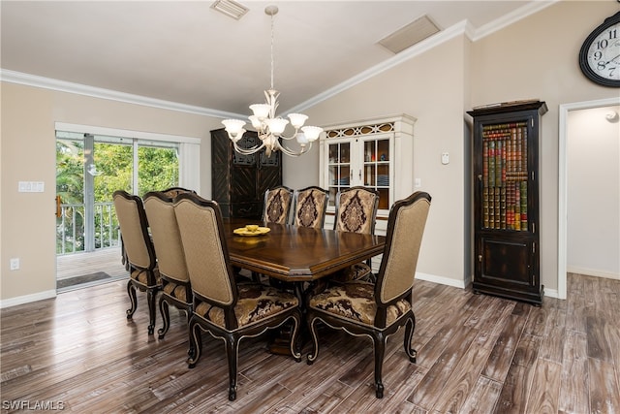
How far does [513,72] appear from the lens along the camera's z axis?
3.71 meters

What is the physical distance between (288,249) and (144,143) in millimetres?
3692

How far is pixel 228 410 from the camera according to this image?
1.77 m

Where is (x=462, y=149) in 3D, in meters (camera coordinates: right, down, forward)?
(1.78, -0.67, 3.79)

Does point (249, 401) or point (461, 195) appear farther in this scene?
point (461, 195)

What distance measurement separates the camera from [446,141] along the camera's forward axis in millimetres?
3918

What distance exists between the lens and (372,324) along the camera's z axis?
1.92m

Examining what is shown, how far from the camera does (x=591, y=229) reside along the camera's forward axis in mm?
4223

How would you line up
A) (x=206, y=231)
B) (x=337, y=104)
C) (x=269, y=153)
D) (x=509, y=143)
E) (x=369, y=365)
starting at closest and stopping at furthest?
(x=206, y=231), (x=369, y=365), (x=269, y=153), (x=509, y=143), (x=337, y=104)

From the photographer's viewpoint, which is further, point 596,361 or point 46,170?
point 46,170

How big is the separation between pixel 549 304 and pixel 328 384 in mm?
2659

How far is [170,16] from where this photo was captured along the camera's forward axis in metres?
2.79

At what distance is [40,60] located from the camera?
3076 millimetres

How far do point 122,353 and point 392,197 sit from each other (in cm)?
319

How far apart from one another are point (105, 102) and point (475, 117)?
4.31 metres

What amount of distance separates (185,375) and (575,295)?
3976 millimetres

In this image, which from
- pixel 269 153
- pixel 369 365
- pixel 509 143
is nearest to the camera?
pixel 369 365

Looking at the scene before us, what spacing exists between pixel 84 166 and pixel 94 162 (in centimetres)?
17

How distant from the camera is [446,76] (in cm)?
389

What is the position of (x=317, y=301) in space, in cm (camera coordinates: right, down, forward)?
(5, 62, 215)

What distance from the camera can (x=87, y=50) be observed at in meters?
3.05

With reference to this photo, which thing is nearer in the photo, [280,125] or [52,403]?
[52,403]

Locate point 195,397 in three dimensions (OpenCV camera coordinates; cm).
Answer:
(-66, 110, 188)
